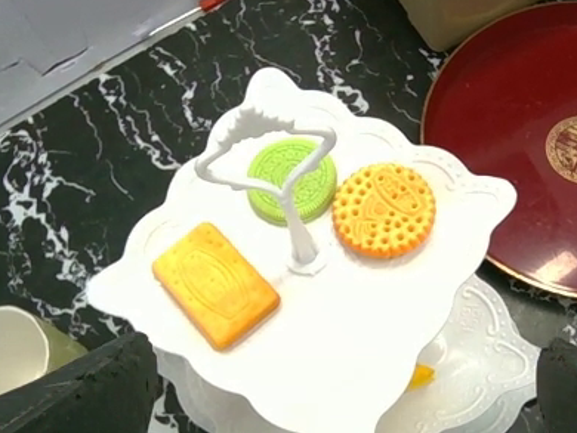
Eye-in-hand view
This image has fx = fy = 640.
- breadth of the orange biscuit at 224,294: 35 mm.
